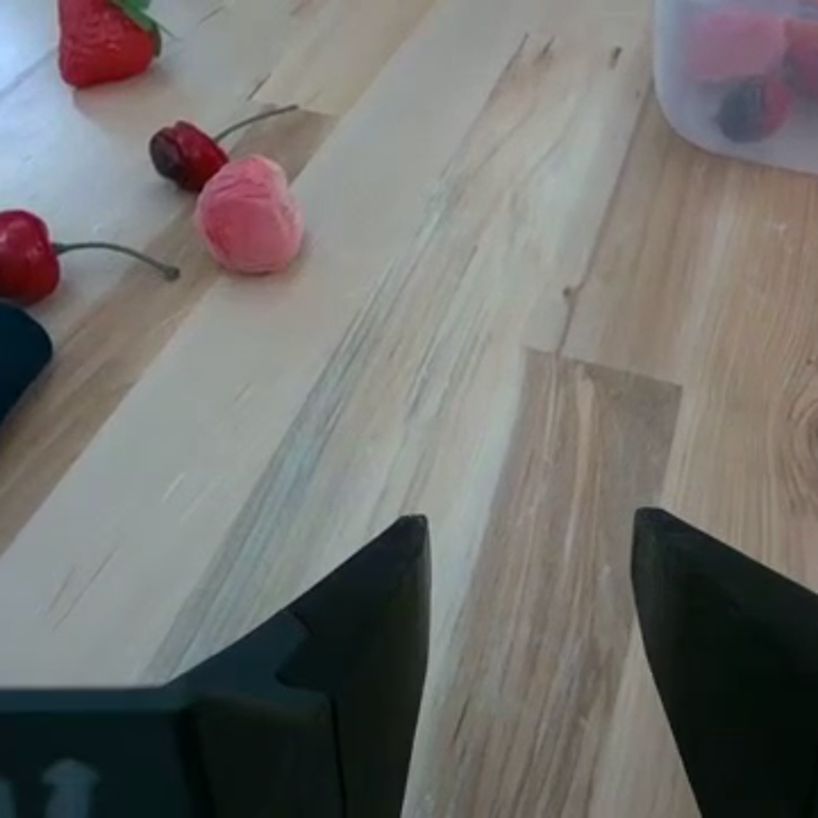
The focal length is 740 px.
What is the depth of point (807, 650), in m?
0.064
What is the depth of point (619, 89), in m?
0.269
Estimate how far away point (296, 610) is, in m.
0.074
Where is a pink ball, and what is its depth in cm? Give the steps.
Position in the image: (248, 214)
Edges: (226, 166), (271, 270)
Span in the image = sqrt((271 - 226)**2 + (270 - 166)**2) = 113 px
Actual span ~ 3.0 cm
Depth = focal length * actual span / span in the image = 740 * 3.0 / 113 = 19.6 cm
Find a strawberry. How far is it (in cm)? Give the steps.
Position in the image: (101, 60)
Edges: (60, 44), (160, 44)
Span in the image = 160 - 60 = 100 px
Actual span ~ 3.4 cm
Depth = focal length * actual span / span in the image = 740 * 3.4 / 100 = 25.2 cm
